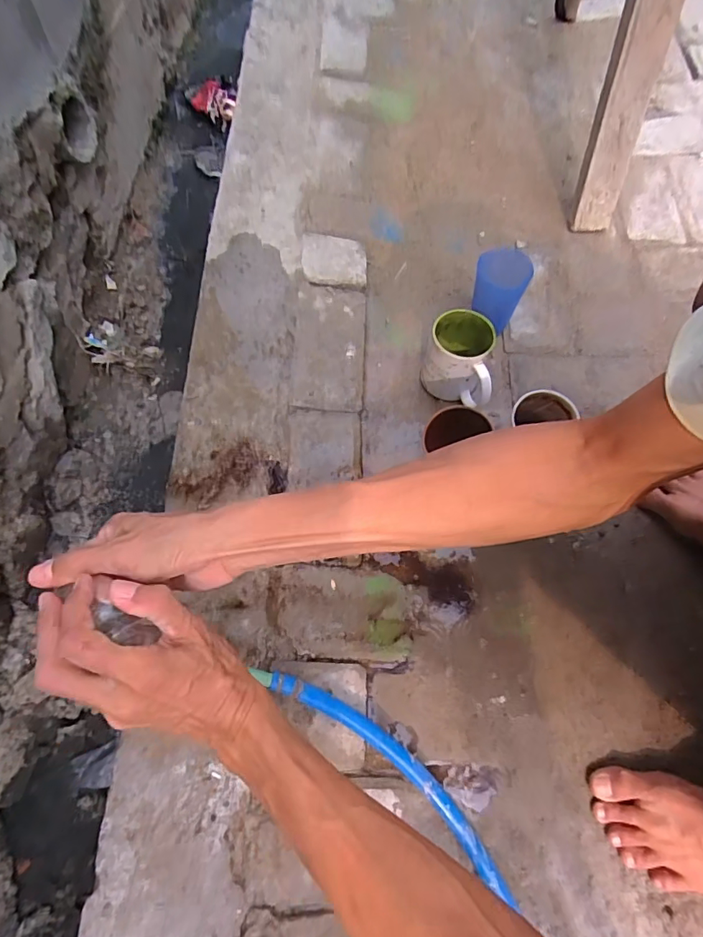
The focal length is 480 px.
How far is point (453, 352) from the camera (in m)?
0.613
